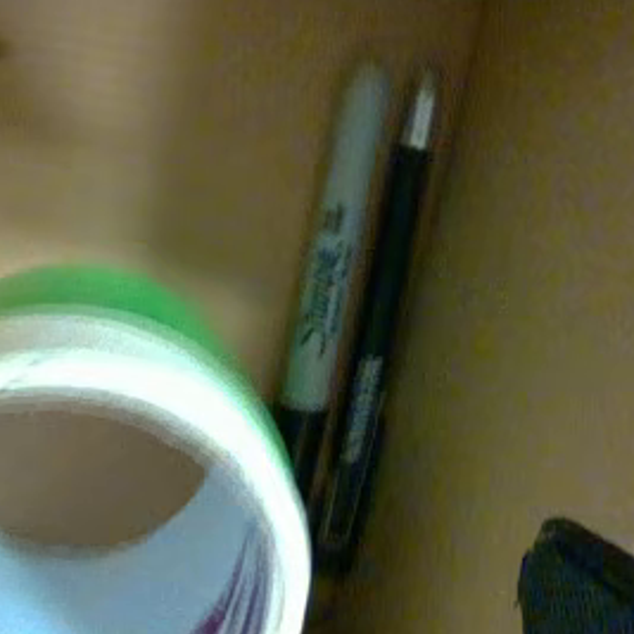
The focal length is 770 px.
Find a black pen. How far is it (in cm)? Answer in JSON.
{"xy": [357, 430], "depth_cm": 20.9}
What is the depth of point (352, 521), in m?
0.216
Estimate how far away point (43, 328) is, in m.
0.132
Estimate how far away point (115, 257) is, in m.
0.190
